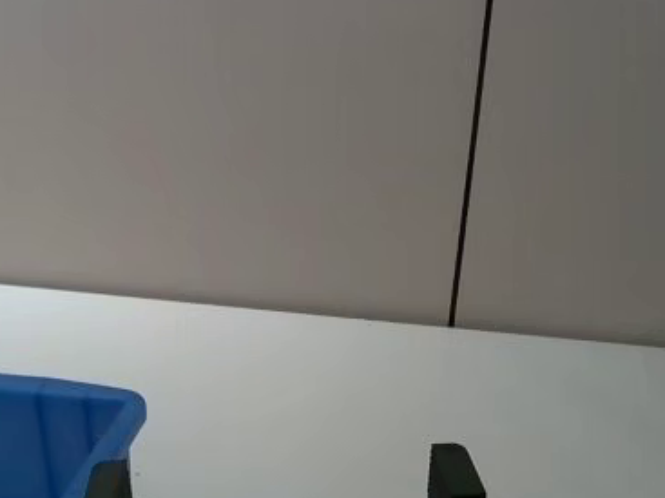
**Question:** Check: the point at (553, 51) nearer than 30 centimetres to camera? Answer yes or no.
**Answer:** no

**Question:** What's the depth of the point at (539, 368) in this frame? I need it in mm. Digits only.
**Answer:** 495

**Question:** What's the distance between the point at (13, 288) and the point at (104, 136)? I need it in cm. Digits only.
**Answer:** 15.6

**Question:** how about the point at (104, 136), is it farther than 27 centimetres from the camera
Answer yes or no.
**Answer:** yes

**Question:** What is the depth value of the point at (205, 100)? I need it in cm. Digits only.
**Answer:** 52.3

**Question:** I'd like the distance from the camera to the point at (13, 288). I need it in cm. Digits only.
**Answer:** 57.6

